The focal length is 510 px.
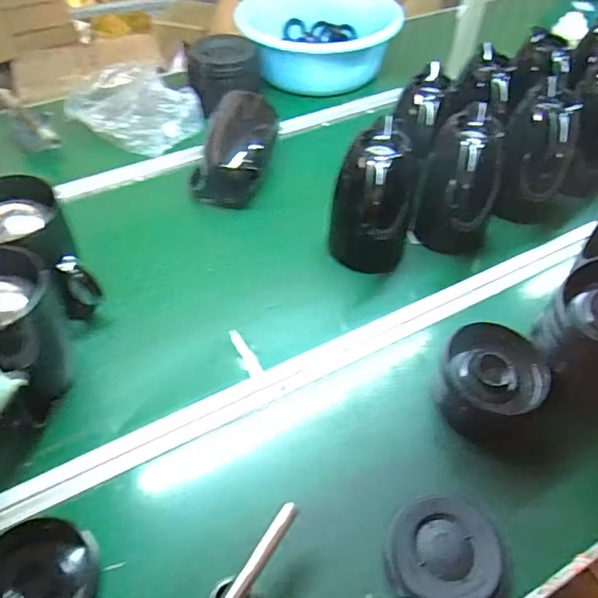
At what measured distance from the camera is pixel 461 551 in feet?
1.745

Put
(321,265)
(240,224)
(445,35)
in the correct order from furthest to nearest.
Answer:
(445,35)
(240,224)
(321,265)

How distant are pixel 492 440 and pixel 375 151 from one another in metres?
0.417

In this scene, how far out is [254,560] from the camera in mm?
491

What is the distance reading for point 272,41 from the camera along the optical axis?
1261mm

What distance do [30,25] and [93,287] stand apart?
4.157 ft

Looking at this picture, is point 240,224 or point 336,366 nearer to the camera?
point 336,366

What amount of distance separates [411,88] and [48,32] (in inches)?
52.04

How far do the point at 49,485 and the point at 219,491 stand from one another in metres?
0.197

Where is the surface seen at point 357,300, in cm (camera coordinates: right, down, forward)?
(9.9, 0.2, 86.6)

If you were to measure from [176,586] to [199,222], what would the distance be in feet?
2.045

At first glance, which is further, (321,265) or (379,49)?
(379,49)

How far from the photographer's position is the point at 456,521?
1.798 feet

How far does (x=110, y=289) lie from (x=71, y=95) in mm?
551

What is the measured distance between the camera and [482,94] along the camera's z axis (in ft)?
2.919

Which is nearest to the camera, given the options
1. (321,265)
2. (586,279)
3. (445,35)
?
(586,279)

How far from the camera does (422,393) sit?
0.670m

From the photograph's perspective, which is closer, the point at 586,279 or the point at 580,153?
the point at 586,279

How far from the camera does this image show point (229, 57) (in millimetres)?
1067

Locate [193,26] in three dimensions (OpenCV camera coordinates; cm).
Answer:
(-48.7, -126.3, 237.4)

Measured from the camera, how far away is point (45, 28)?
158.8cm

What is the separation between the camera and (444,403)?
2.147 ft

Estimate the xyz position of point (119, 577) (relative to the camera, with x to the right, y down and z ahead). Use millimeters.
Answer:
(-185, 287, 529)
